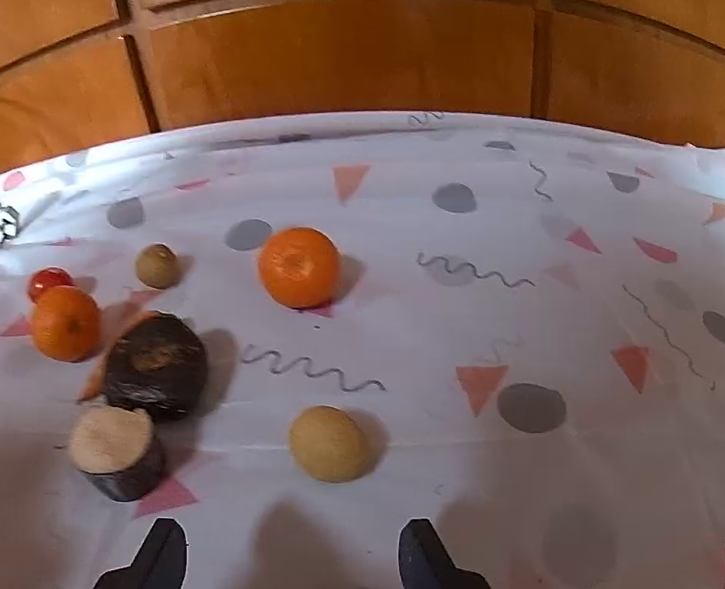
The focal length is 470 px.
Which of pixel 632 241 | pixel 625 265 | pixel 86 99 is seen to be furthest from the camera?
pixel 86 99

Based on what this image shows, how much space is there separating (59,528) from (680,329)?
0.319m

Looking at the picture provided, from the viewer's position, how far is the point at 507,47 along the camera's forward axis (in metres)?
0.400

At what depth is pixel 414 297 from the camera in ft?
0.802

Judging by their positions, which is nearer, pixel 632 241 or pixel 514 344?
pixel 514 344

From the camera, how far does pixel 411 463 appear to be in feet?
0.532

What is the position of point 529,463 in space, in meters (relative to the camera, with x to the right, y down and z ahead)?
(0.065, 0.060, 0.161)

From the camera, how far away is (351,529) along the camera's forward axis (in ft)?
0.460

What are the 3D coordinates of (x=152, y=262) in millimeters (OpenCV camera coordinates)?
(-117, -22, 249)

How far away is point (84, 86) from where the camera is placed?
0.401 metres

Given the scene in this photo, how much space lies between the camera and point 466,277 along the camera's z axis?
0.848 feet

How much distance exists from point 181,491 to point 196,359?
0.055 meters

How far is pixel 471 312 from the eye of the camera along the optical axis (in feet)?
0.770

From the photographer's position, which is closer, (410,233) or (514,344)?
(514,344)

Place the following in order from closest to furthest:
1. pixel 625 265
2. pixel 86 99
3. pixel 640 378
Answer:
1. pixel 640 378
2. pixel 625 265
3. pixel 86 99

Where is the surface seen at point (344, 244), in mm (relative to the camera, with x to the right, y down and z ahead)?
(-10, -31, 286)

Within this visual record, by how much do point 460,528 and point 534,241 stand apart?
200 mm

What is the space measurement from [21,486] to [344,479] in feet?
0.445

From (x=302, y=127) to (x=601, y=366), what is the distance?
34.2 centimetres

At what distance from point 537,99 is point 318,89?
215mm

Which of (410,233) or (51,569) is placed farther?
(410,233)

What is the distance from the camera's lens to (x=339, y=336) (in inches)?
8.70

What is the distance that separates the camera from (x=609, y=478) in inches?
6.02
